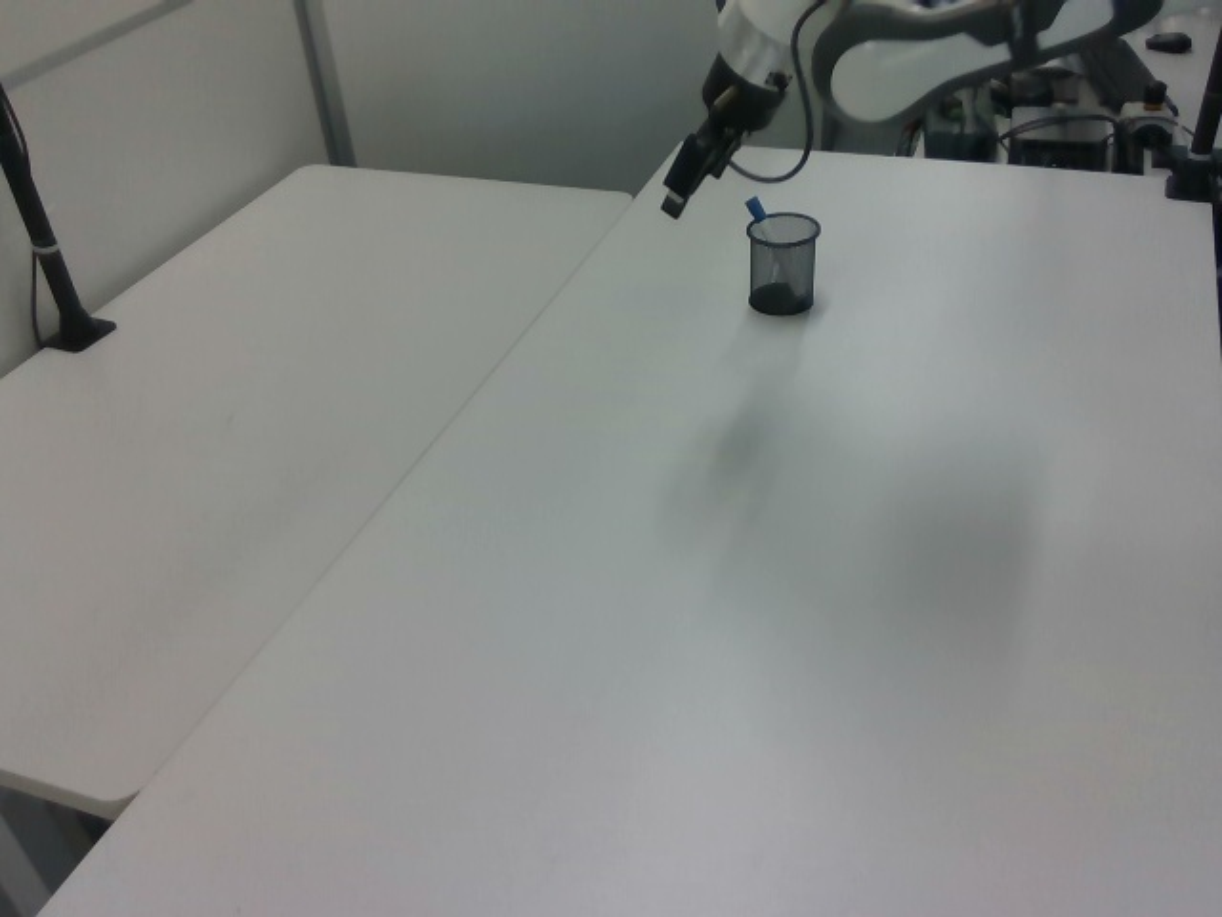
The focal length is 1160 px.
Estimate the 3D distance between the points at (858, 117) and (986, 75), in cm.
10.1
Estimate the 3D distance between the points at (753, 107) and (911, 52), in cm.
20.5
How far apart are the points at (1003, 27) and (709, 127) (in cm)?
30.7
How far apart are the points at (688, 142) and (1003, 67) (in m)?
0.30
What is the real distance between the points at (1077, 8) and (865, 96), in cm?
16.2
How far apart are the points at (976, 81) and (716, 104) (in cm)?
26.2
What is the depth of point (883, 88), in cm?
91.3
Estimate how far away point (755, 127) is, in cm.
109.5
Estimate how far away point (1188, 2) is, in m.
0.86
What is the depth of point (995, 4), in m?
0.86
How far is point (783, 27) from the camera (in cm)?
100.0
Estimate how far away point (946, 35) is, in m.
0.88
